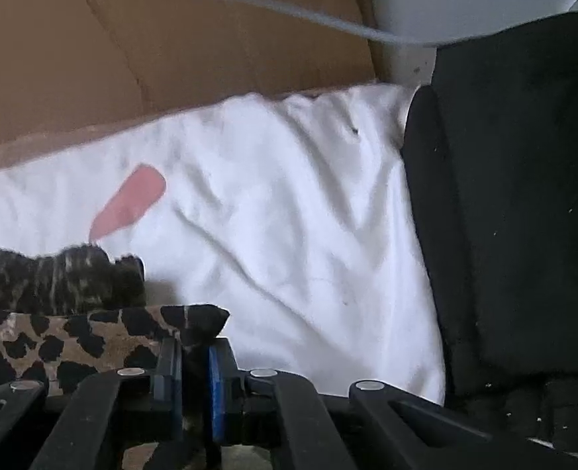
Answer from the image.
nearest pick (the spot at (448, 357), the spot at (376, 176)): The spot at (448, 357).
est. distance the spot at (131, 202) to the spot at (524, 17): 36.1cm.
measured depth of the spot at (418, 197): 26.6cm.
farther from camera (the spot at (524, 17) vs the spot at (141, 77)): The spot at (141, 77).
